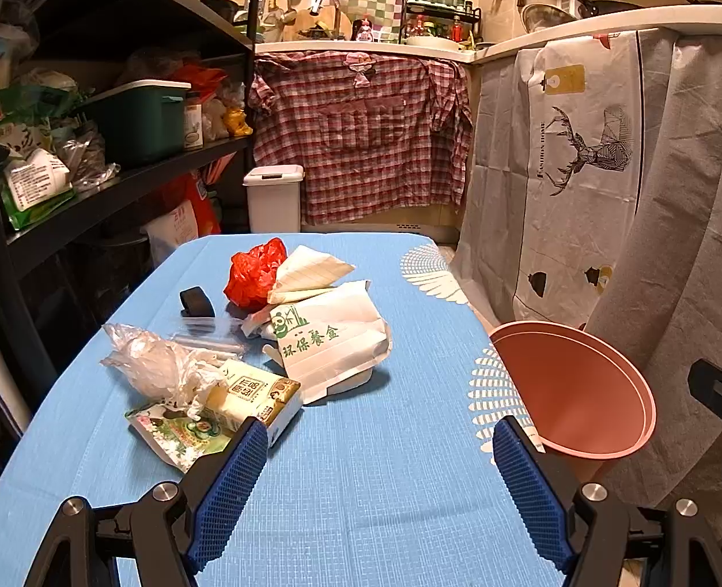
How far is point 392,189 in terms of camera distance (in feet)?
4.352

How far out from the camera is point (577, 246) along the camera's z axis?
588mm

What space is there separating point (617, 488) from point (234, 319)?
63.0cm

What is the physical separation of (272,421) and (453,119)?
1.265m

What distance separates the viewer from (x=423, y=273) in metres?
0.508

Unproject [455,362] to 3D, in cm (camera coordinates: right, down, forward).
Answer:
(9.2, 6.6, 33.2)

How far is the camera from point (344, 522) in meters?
0.189

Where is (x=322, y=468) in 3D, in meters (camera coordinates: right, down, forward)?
(-0.028, 0.121, 0.225)

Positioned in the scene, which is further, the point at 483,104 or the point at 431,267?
the point at 483,104

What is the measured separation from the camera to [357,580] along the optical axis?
0.153m

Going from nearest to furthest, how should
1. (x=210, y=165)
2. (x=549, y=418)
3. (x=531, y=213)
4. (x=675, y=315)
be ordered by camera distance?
(x=675, y=315) → (x=549, y=418) → (x=531, y=213) → (x=210, y=165)

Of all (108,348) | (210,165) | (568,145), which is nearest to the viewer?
(108,348)

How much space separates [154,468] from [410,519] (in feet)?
0.616

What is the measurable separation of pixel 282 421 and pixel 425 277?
0.314m

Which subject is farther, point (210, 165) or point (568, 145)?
point (210, 165)

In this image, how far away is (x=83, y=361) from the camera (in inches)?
11.76

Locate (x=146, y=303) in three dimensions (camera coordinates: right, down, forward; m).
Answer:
(-0.287, 0.006, 0.413)

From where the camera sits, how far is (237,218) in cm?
129.0

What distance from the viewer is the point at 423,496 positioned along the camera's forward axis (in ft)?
0.676

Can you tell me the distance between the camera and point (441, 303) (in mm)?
431

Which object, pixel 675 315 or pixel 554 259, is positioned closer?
pixel 675 315

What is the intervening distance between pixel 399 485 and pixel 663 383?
0.438m

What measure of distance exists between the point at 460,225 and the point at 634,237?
977mm
